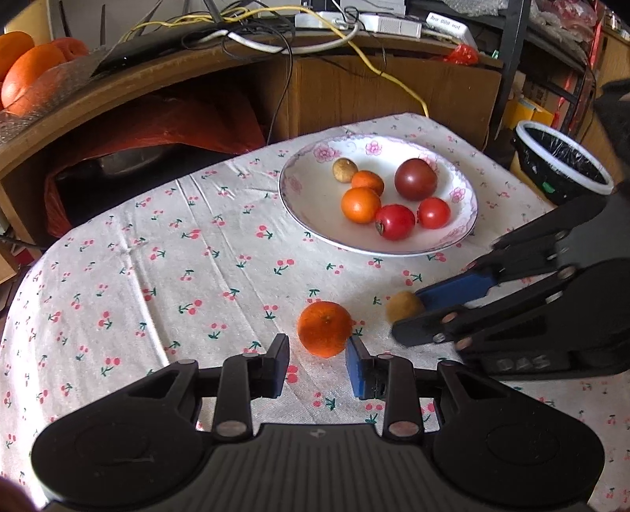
Please report the distance between the lens and the spot at (101, 211). Measure in mm. Number only.
=> 310
distance from camera to the spot at (353, 206)? Measure in mm. Number only.
=> 238
Tell me the distance between the camera and the spot at (317, 213). Measure in mm. Number only.
=> 256
How far is the spot at (384, 214) away from the spot at (317, 213)? Measure in mm. Number only.
=> 61
Is the spot at (460, 207) in front of the spot at (148, 313), as seen from the camera?
=> No
is the camera less than 700 mm away from the spot at (432, 84)
=> Yes
Measure the spot at (460, 207) to the spot at (101, 211), straight line. Measure in mm. Number only.
=> 427
